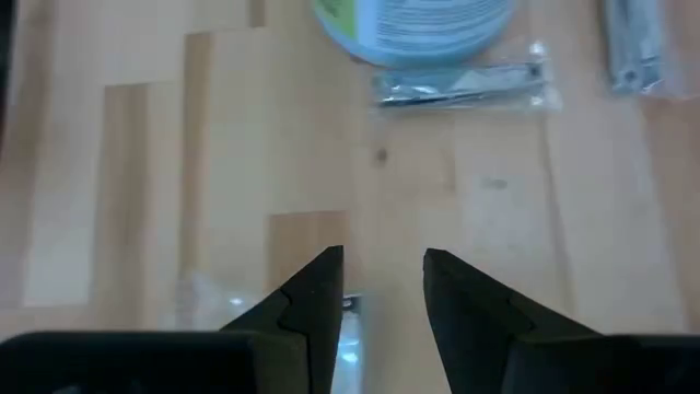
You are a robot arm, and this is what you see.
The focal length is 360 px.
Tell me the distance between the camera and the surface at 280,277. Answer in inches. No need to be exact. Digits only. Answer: 6
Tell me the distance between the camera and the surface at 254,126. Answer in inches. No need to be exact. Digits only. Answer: 7
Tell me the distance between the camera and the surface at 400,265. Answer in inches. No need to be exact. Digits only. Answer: 6
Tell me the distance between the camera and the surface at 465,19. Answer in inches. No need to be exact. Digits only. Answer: 6
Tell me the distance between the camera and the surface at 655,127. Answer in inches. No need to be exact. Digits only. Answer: 6
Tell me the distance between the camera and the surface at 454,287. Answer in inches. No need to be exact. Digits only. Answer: 3
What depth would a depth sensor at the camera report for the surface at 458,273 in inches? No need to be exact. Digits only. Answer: 3
